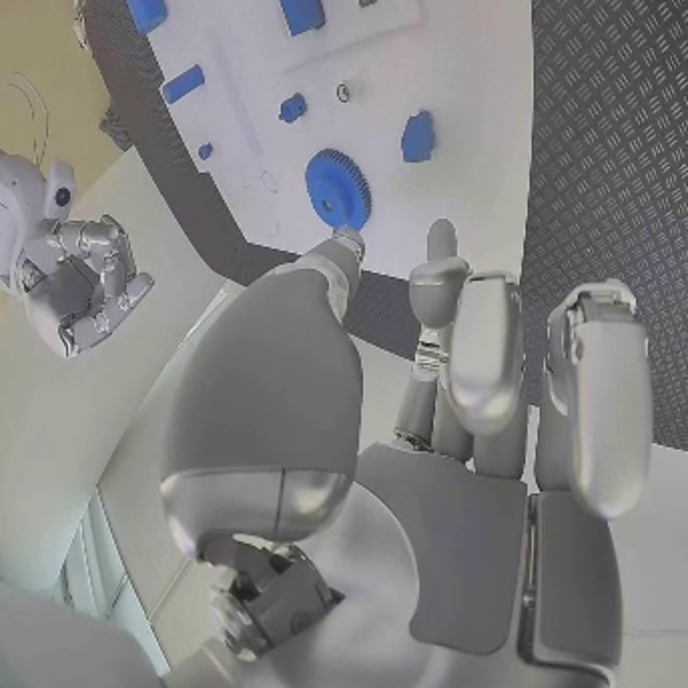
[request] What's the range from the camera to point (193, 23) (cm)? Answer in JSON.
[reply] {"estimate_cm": 15.5}
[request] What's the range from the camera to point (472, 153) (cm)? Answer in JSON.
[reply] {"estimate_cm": 12.6}
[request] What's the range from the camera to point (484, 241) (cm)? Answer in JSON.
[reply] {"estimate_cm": 16.1}
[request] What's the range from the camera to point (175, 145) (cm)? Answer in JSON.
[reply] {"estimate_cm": 33.5}
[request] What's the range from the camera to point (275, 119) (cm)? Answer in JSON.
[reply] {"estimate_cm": 18.9}
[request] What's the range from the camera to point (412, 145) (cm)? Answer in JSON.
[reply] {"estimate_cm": 12.0}
